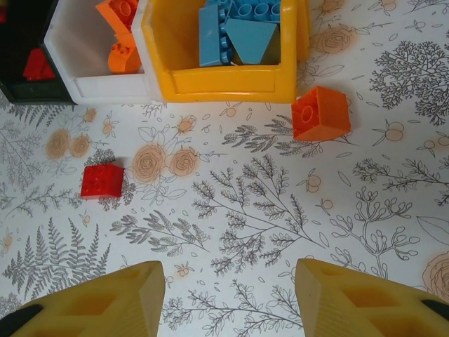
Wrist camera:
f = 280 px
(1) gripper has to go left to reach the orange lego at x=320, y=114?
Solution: no
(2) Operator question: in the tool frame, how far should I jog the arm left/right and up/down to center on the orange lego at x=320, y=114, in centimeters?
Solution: The gripper should go 6.5cm to the right and 2.5cm up.
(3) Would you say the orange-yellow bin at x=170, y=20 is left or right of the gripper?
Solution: That's left.
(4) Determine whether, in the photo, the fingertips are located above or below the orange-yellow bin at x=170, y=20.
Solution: The fingertips appear below the orange-yellow bin at x=170, y=20 in the photo.
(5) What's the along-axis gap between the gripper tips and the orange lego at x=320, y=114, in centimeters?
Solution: Around 12.0cm to go.
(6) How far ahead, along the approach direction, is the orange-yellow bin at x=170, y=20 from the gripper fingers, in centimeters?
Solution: Roughly 19.5cm.
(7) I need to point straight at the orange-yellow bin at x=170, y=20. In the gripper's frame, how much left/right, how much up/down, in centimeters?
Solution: Move 4.7cm to the left and 8.8cm up.
